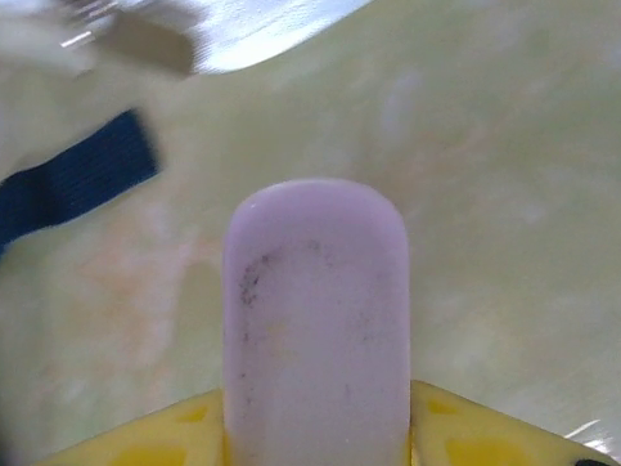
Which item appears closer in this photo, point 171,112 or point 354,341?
point 354,341

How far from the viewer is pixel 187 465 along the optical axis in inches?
2.63

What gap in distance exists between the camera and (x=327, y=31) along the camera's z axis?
0.147m

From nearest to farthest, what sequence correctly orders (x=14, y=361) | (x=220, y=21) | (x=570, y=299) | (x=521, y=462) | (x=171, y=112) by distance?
(x=521, y=462)
(x=220, y=21)
(x=570, y=299)
(x=171, y=112)
(x=14, y=361)

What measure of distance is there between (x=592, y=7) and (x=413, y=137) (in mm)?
54

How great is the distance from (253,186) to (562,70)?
0.094 m

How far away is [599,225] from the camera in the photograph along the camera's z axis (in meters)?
0.129

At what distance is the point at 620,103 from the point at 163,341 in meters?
0.159

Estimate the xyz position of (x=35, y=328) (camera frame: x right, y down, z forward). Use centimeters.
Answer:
(-11.2, 3.9, 20.2)

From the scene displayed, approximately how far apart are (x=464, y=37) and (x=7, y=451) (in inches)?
9.48

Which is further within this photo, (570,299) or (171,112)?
(171,112)

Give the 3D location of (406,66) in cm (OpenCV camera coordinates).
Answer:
(2.7, -4.7, 14.0)

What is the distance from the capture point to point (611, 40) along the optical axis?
12.3 cm

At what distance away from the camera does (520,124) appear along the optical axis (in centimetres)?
13.2

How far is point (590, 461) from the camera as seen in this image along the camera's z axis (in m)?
0.064

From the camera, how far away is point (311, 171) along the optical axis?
0.505 feet

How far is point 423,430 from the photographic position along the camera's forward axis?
0.073m

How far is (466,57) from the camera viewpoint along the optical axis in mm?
135

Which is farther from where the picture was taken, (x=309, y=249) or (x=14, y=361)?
(x=14, y=361)

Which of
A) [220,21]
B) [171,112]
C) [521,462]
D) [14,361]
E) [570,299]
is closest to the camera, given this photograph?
[521,462]

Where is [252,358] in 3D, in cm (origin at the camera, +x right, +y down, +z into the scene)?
(-0.8, 1.7, 7.0)

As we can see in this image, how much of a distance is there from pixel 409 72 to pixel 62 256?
145 millimetres
